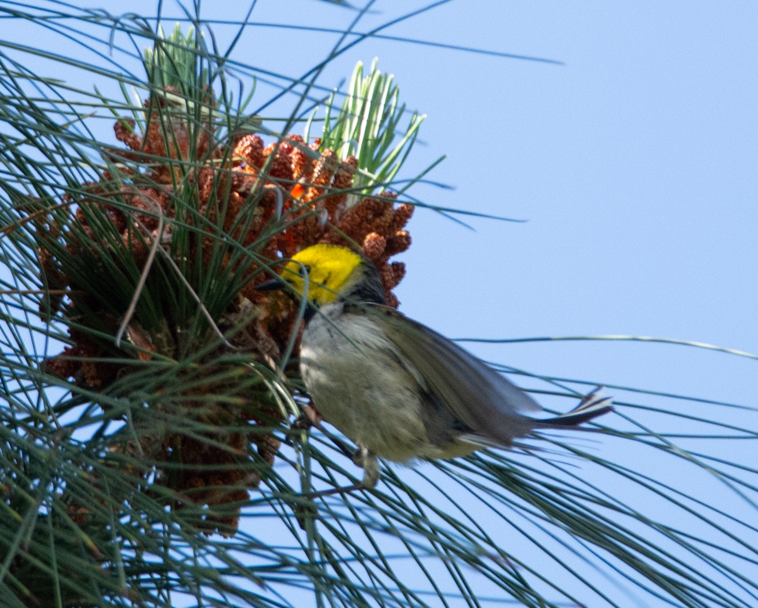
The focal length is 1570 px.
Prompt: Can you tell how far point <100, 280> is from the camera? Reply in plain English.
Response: It's roughly 47.7 centimeters from the lens.

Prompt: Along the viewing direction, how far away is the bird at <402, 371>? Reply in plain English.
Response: Roughly 55.4 centimeters.

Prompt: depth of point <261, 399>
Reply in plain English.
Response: Maybe 48.3 centimeters.

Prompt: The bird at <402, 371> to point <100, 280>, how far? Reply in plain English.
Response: Around 12.4 centimeters, point to point.

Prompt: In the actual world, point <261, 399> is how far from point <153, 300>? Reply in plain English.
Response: They're about 4.5 centimeters apart.

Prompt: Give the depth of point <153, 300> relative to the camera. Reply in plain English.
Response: 47.6 centimeters.

